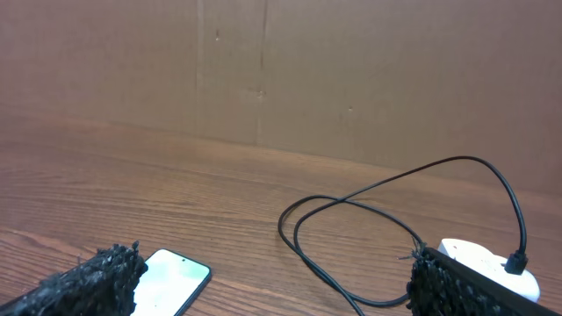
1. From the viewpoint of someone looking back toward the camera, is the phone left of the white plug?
no
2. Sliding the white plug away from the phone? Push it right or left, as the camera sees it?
right
